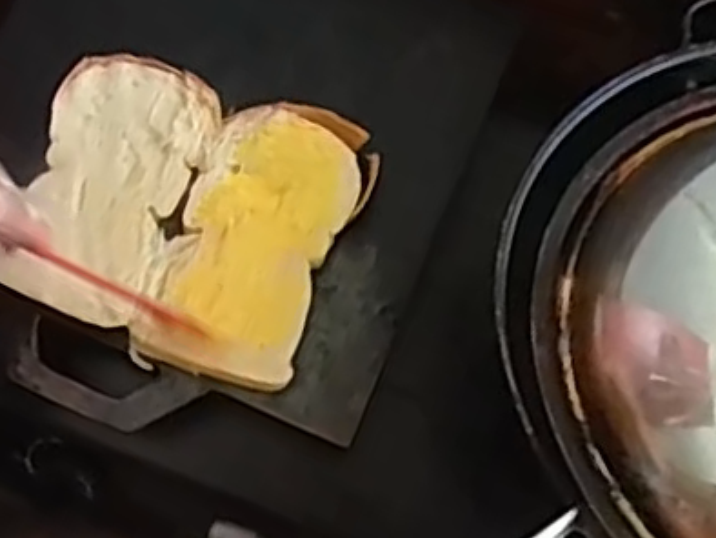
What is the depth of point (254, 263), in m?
0.559
